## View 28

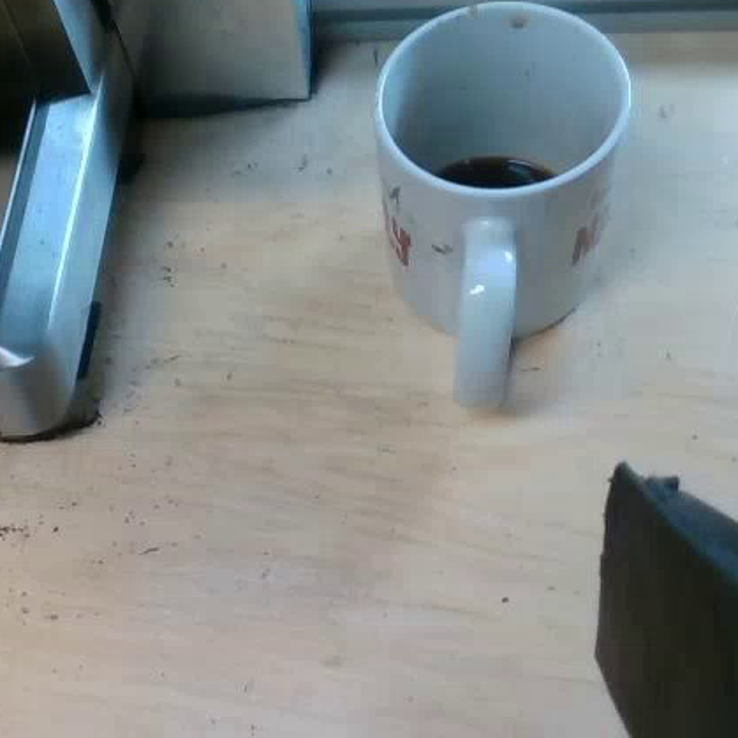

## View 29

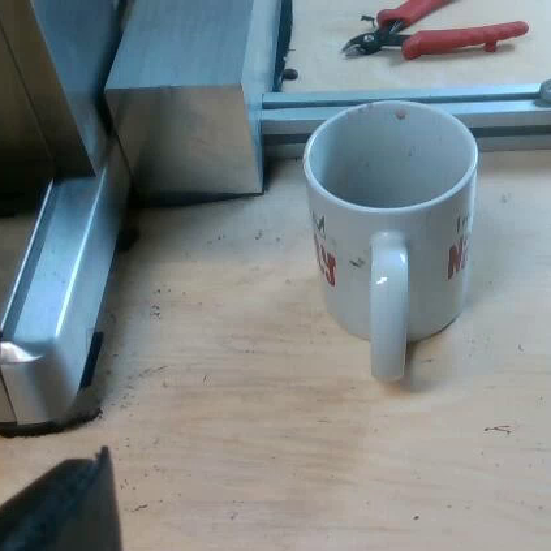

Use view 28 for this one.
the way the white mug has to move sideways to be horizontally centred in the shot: left.
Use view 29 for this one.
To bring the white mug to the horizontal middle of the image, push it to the left.
